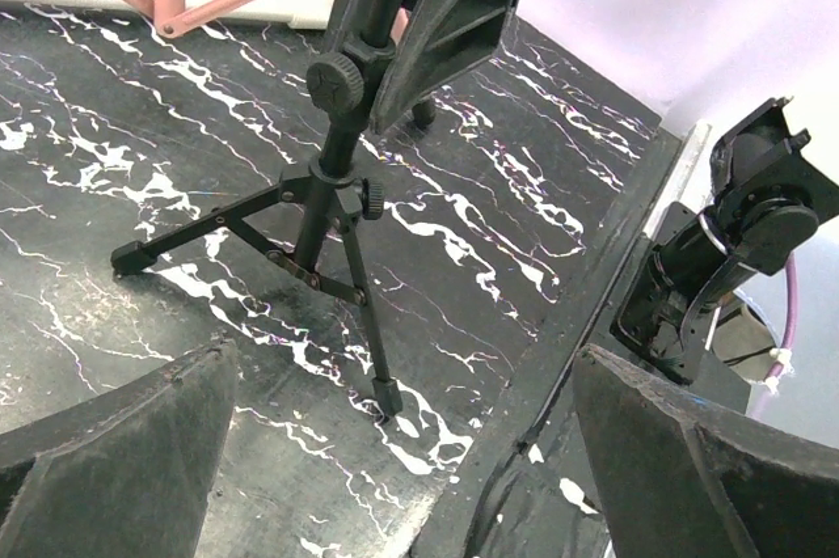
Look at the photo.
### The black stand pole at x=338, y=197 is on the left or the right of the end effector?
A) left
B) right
A) left

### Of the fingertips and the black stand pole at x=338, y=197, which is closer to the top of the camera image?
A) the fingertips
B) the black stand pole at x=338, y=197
B) the black stand pole at x=338, y=197

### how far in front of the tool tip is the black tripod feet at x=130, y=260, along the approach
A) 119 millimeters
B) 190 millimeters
A) 119 millimeters

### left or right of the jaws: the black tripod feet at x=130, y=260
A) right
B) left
B) left

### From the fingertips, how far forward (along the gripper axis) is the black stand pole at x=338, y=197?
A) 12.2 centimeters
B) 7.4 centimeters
A) 12.2 centimeters

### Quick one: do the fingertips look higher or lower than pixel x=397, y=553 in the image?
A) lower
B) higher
B) higher

